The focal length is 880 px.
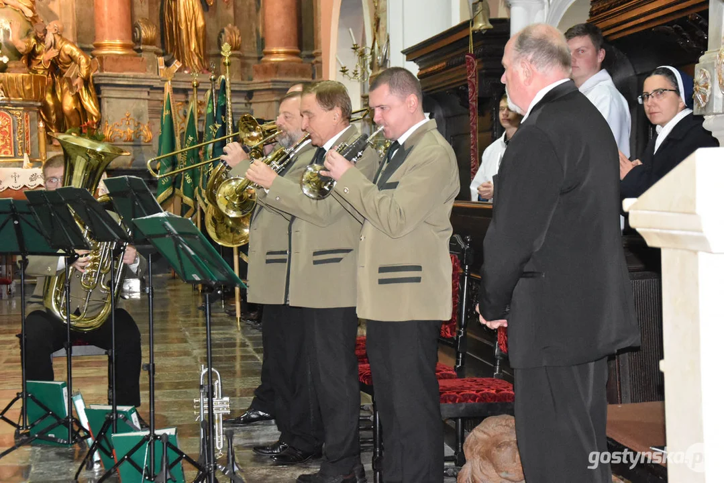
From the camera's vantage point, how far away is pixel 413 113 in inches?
143

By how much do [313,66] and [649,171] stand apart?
12859mm

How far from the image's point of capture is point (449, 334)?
166 inches

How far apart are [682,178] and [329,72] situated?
43.5ft

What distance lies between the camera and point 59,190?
4273mm

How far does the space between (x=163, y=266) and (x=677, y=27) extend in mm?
11408

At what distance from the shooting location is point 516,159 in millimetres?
2754

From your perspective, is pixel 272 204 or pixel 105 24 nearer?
pixel 272 204

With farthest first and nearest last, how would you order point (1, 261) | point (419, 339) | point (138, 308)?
point (1, 261)
point (138, 308)
point (419, 339)

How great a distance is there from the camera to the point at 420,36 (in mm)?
9602

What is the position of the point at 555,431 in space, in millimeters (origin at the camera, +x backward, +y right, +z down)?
(-2799, 620, 606)

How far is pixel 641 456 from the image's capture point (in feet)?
10.9

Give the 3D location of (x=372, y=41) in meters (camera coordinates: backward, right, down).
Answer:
(-11.45, 0.14, -2.61)

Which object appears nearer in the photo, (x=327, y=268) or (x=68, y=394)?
(x=327, y=268)

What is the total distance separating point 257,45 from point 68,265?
12522 millimetres

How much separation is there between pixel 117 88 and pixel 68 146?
11050 millimetres

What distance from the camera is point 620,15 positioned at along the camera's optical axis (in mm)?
5207

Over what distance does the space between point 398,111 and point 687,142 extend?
1547mm

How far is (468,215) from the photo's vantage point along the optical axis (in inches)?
199

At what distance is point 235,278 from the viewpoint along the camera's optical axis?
3484mm

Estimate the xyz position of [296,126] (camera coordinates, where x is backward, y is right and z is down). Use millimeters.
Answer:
(-5012, -372, -658)

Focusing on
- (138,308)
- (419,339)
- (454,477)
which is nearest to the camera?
(419,339)

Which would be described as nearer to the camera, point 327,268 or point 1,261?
point 327,268
